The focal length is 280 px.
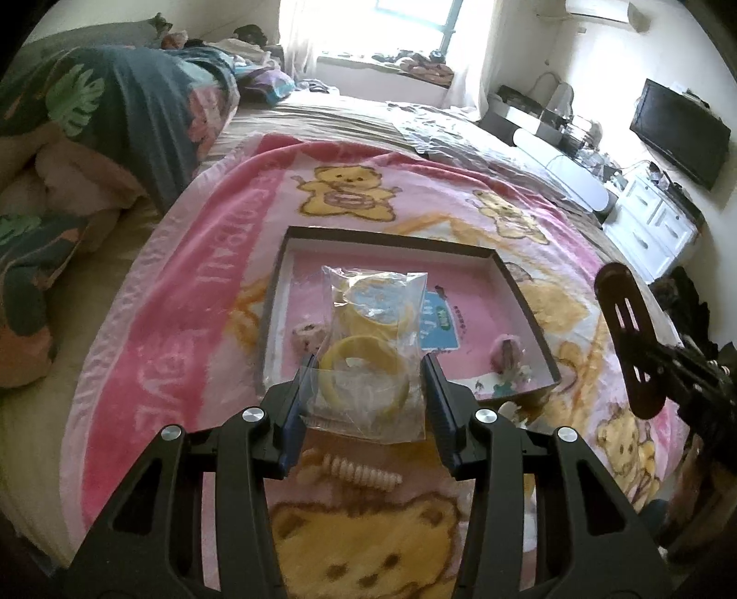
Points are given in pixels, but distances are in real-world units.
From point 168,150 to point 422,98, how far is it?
2.756 m

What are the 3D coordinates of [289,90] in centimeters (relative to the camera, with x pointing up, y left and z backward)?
(102.5, 39.2, -112.5)

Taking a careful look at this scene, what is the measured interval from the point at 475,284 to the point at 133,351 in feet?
1.426

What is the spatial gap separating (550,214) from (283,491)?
0.880 metres

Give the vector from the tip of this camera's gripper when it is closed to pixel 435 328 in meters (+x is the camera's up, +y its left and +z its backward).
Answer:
(-0.004, -0.076, -0.179)

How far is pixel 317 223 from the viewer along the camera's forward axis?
0.410 m

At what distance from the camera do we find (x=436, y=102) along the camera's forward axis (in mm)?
2322

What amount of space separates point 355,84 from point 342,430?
9.379 ft

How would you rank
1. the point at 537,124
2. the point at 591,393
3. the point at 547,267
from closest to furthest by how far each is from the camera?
the point at 591,393, the point at 547,267, the point at 537,124

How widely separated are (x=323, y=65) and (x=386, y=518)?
9.547 feet

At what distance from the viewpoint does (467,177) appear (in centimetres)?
65.1

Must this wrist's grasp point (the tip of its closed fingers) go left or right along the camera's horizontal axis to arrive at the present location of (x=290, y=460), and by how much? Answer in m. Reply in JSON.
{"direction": "left", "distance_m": 0.022}

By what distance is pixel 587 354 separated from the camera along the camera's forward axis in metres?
0.335

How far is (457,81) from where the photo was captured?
6.883 ft

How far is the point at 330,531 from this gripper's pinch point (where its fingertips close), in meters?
0.144

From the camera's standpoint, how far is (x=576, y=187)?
1.424 meters

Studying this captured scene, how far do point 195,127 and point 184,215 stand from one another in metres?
0.148

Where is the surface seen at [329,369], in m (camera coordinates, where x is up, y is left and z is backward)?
(-0.028, 0.014, -0.101)

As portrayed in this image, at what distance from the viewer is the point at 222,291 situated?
294mm

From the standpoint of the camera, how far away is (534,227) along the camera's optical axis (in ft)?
1.928

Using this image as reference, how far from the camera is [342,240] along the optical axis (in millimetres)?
359

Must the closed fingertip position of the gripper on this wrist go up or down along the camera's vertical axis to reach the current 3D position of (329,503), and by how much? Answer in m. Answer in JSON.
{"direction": "down", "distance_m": 0.122}

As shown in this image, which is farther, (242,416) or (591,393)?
(591,393)

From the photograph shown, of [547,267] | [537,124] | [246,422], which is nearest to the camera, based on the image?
[246,422]

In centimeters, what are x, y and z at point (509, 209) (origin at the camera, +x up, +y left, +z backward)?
(20.6, -34.6, -61.4)

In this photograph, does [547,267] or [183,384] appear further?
[547,267]

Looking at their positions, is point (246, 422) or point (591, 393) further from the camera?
point (591, 393)
